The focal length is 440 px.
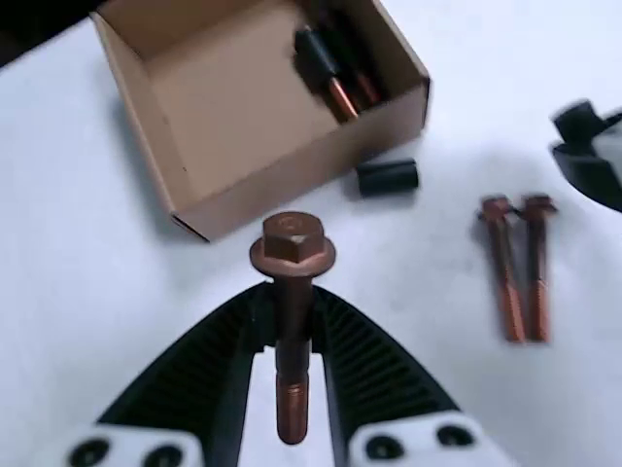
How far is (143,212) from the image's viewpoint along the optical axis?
0.968 feet

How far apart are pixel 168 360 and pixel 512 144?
0.243 m

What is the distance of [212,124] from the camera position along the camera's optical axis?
32.4cm

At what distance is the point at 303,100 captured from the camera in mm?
315

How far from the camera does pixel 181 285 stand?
27.3 cm

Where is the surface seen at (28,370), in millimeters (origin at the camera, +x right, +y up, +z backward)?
(-175, -84, -271)

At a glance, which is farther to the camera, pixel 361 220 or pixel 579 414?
pixel 361 220

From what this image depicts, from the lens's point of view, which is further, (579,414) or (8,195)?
(8,195)

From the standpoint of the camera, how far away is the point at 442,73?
293mm

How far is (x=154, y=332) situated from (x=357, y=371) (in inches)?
7.84

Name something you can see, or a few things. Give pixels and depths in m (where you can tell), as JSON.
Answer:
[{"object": "box", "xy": [291, 171], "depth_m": 0.261}, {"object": "loose sleeve", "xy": [386, 177], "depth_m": 0.264}, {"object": "copper bolt", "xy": [291, 247]}]

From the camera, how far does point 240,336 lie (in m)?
0.109

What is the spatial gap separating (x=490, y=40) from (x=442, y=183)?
0.358 ft

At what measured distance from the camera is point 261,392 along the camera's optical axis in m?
0.247

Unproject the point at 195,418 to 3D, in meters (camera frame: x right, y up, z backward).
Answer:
(-0.022, -0.035, -0.083)

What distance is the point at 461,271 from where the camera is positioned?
0.249m

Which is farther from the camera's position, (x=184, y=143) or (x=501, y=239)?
(x=184, y=143)

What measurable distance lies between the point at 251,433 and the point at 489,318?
5.66 inches
